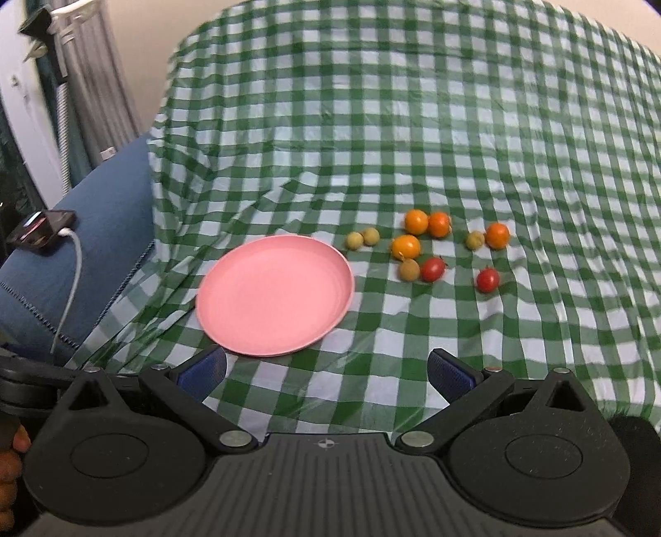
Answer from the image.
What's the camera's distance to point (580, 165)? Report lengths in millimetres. 454 millimetres
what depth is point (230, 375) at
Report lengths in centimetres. 31.4 centimetres
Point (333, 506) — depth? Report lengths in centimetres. 4.0 centimetres
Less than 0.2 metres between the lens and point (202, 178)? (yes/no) no
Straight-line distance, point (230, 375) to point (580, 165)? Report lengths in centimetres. 73.3 centimetres
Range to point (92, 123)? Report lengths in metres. 0.617 metres
